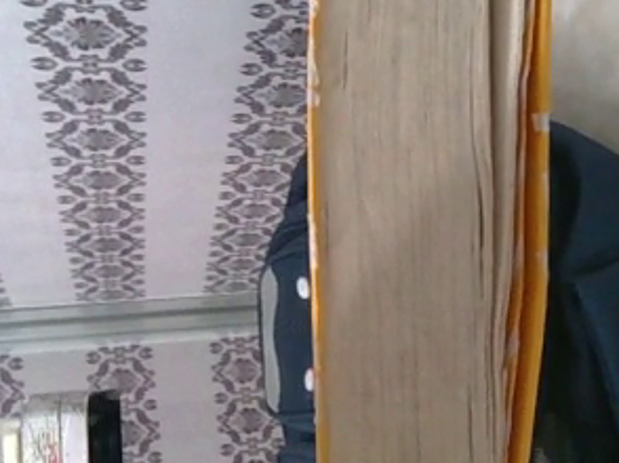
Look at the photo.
Query: Looking at this photo, what's the depth of the book at [401, 230]? (in cm)
Result: 5.9
Query: how far away is point [60, 30] from the camera in this shot
(in cm)
Result: 53.9
Query: From this vantage point, how far off is point [262, 95]? (in cm)
Result: 62.4
Query: From the camera, how far is point [146, 129]? (in cm)
Result: 64.6
